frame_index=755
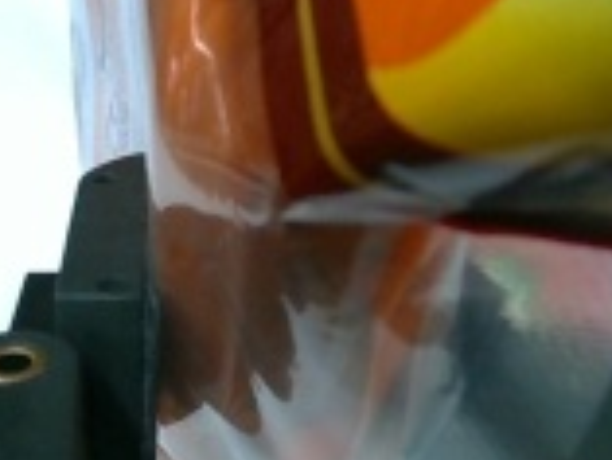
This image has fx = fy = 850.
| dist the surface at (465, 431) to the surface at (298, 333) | 1.4 cm |
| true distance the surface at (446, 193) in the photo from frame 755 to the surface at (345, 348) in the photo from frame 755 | 1.9 cm |
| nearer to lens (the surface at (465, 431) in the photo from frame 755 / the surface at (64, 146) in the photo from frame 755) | the surface at (465, 431) in the photo from frame 755 |
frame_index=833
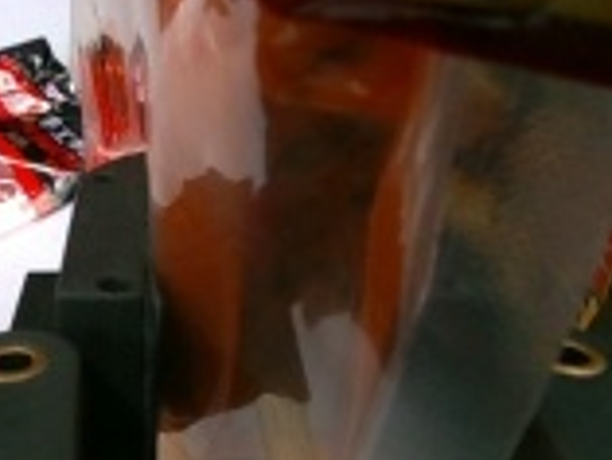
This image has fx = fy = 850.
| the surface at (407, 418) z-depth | 6.4 cm |
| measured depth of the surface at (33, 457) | 6.0 cm |
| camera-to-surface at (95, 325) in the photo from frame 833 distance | 7.7 cm |
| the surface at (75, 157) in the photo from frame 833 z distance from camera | 39.4 cm |
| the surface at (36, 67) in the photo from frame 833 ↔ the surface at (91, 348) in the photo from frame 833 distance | 39.0 cm |
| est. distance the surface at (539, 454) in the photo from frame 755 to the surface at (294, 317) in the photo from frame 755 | 2.0 cm |
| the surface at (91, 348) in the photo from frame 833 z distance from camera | 7.7 cm |
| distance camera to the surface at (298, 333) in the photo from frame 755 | 6.9 cm |
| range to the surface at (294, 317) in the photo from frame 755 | 6.8 cm |
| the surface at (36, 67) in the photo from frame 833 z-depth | 43.4 cm |
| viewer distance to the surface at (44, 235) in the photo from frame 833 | 37.0 cm |
